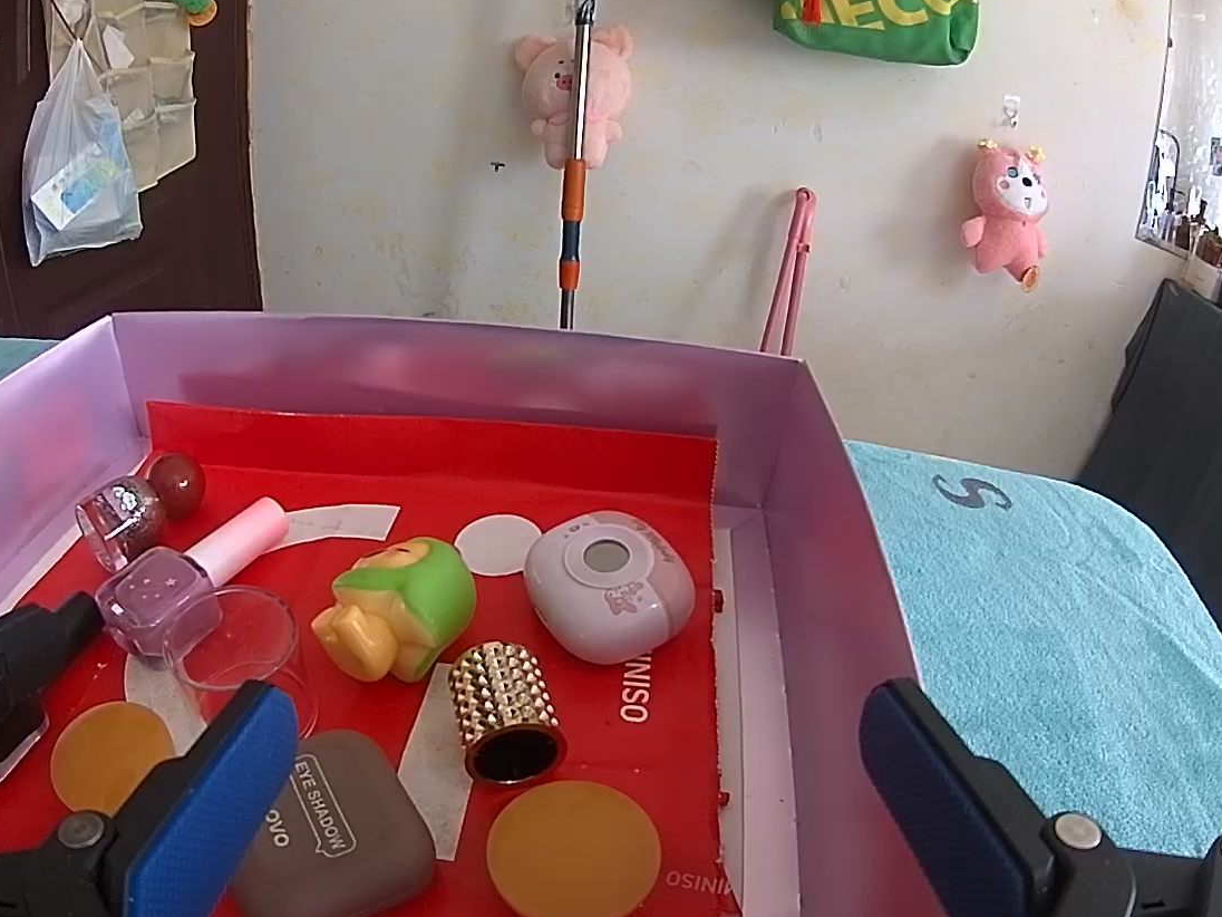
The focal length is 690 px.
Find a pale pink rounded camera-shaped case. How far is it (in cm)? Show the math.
Pixel: (609, 587)
Edge pixels: (541, 621), (675, 551)
Size in the image = √((675 - 541)² + (621 - 551)²) = 151 px
True size ≈ 4.5 cm
Distance = focal length · true size / size in the image = 690 · 4.5 / 151 = 20.6 cm
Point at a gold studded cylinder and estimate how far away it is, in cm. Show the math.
Pixel: (508, 710)
Edge pixels: (458, 722), (552, 703)
Size in the image = √((552 - 458)² + (722 - 703)²) = 96 px
True size ≈ 2.3 cm
Distance = focal length · true size / size in the image = 690 · 2.3 / 96 = 16.5 cm
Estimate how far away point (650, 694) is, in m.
0.190
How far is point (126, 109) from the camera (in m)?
0.745
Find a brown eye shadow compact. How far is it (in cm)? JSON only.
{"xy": [336, 838], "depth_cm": 12.8}
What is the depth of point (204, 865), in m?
0.070
